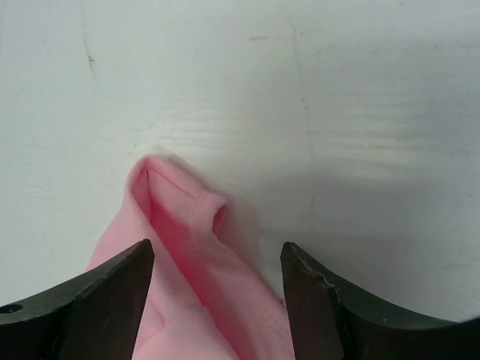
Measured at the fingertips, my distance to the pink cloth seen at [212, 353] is 2 inches.
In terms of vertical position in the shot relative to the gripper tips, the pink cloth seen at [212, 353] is further down.
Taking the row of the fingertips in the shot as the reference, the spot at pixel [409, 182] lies above it.
